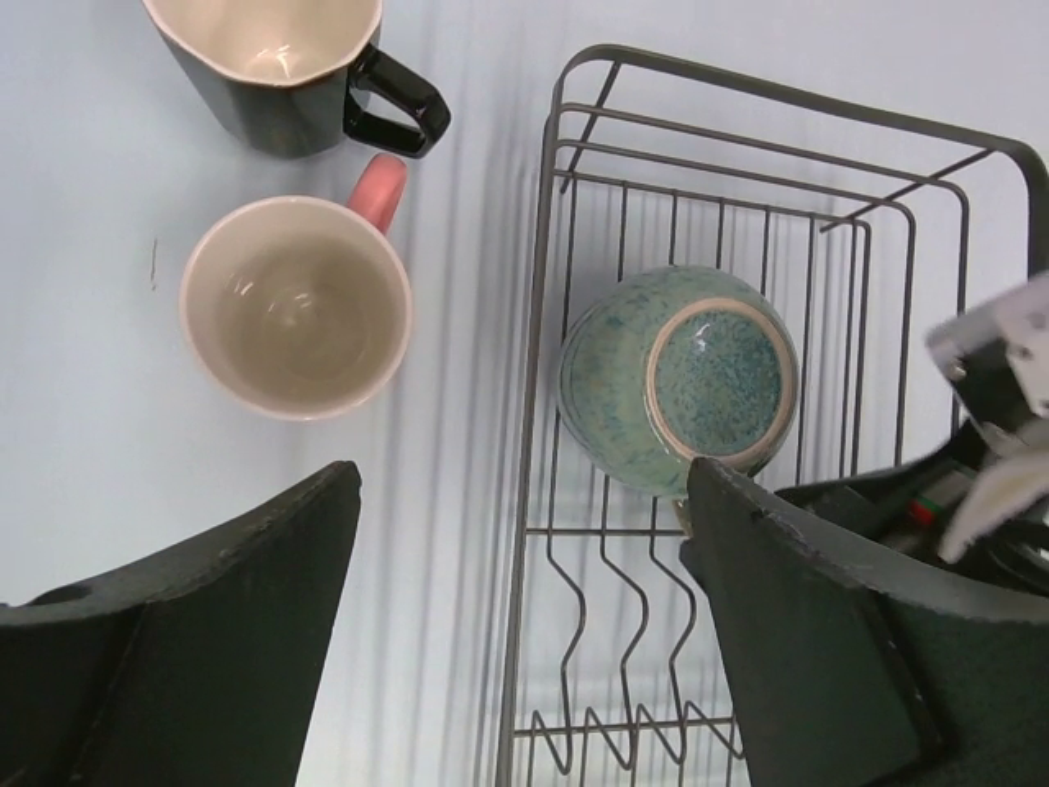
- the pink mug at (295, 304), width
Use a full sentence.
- The real-world width of the pink mug at (295, 304) is close to 8.0 cm.
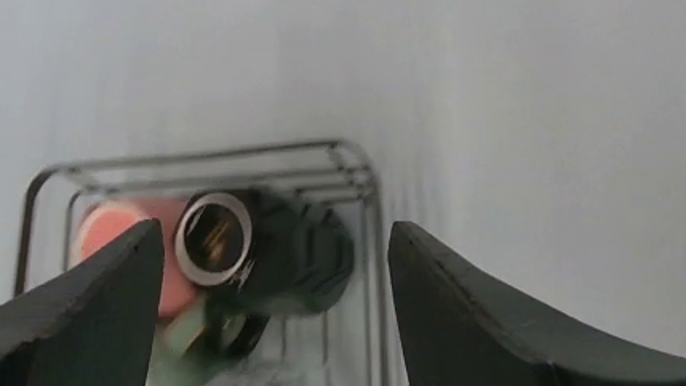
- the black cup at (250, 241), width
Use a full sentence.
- The real-world width of the black cup at (250, 241) is close to 6.9 cm.
